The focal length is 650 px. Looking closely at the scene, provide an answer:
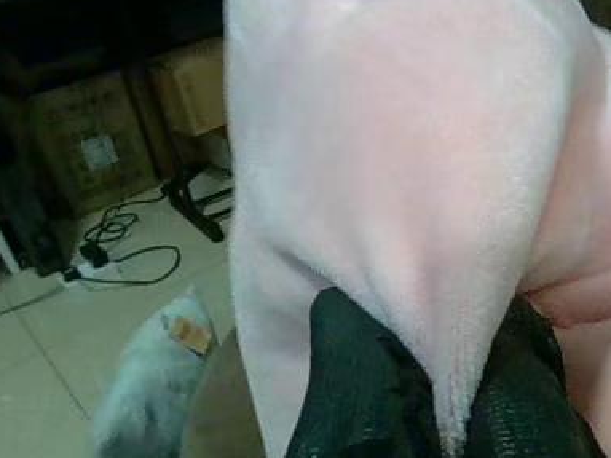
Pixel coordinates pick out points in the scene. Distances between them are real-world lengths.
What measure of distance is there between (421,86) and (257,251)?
0.140ft

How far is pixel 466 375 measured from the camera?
0.063 metres

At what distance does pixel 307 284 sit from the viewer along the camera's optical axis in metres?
0.101

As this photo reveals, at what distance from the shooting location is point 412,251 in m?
0.072

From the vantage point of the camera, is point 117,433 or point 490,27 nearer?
point 490,27

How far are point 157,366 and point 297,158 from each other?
652 millimetres

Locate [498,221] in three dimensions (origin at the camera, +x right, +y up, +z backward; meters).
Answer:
(0.021, 0.001, -0.070)

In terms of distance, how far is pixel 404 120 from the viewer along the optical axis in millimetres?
86

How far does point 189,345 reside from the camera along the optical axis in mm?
766

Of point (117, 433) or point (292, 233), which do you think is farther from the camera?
point (117, 433)

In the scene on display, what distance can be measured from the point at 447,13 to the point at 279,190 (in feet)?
0.126

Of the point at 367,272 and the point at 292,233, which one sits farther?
the point at 292,233

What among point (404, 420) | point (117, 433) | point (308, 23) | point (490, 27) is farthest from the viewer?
point (117, 433)

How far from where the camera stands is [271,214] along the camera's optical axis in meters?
0.109

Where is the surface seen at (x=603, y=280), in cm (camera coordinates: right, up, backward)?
(4.7, -0.8, -9.8)

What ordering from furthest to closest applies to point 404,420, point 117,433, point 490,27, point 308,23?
1. point 117,433
2. point 308,23
3. point 490,27
4. point 404,420

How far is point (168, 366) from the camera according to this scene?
0.725m

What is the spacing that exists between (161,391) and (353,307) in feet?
2.158

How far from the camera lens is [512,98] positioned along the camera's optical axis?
0.081 m

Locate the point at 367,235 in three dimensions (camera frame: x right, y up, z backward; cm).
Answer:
(0.8, -0.1, -8.0)

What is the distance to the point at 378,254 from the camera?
0.076 metres
